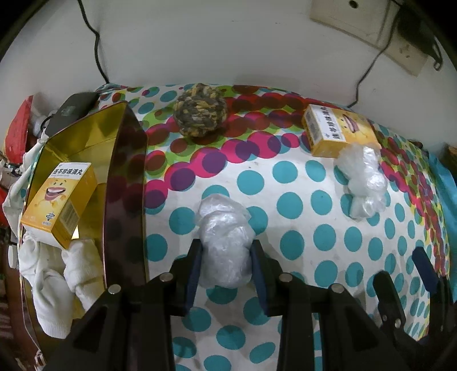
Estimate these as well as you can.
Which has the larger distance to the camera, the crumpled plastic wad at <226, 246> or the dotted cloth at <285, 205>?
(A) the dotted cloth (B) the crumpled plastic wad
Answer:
A
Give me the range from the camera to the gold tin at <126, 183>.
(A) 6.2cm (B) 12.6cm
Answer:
B
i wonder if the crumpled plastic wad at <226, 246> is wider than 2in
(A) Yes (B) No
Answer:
B
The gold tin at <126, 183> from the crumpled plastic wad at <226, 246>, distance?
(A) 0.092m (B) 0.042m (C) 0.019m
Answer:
A
